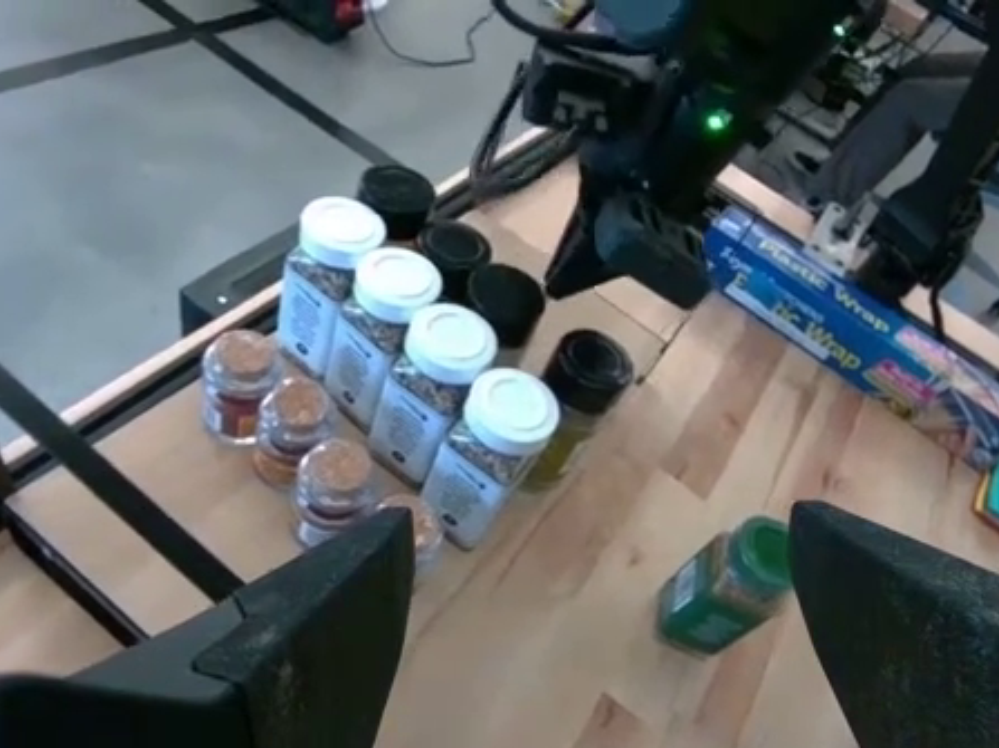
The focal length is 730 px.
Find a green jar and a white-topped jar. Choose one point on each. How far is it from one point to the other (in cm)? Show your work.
Green jar: at (725, 592), depth ≈ 41.2 cm
White-topped jar: at (340, 226), depth ≈ 38.8 cm
Offset in the image plane ≈ 29.4 cm
Depth offset = 41.2 - 38.8 = 2.4 cm
Total distance = sqrt(offset in the image plane^2 + depth offset^2) = sqrt(29.4^2 + 2.4^2) = 29.5 cm
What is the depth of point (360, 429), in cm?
43.4
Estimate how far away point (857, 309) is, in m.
0.685
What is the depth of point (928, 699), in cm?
7.4
